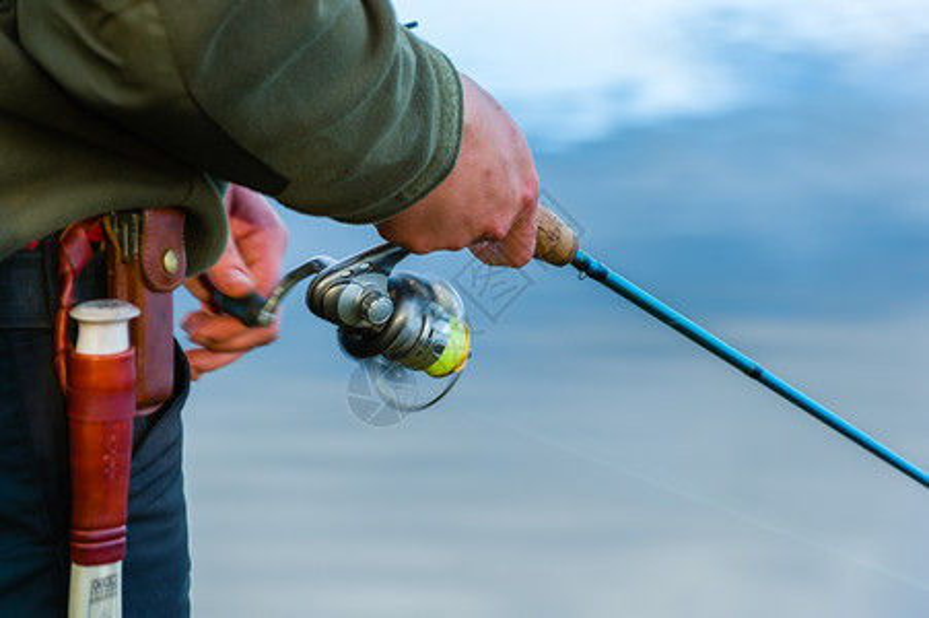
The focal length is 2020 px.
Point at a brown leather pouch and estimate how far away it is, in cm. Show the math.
Pixel: (149, 291)
Edges: (145, 211), (153, 410)
Apparent span = √((153 − 145)² + (410 − 211)²) = 199 px
Physical span ≈ 10.1 cm
Depth = focal length × physical span / apparent span = 2020 × 10.1 / 199 = 102.5 cm
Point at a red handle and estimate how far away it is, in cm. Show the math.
Pixel: (99, 454)
Edges: (97, 563), (104, 357)
Apparent span = √((104 − 97)² + (563 − 357)²) = 206 px
Physical span ≈ 10.2 cm
Depth = focal length × physical span / apparent span = 2020 × 10.2 / 206 = 100.0 cm
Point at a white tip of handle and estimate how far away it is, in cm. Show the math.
Pixel: (104, 326)
Edges: (75, 347), (136, 310)
Apparent span = √((136 − 75)² + (347 − 310)²) = 71 px
Physical span ≈ 3.5 cm
Depth = focal length × physical span / apparent span = 2020 × 3.5 / 71 = 99.6 cm
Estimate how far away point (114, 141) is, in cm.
96.9
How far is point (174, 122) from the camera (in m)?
0.94
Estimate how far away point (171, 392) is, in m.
1.06
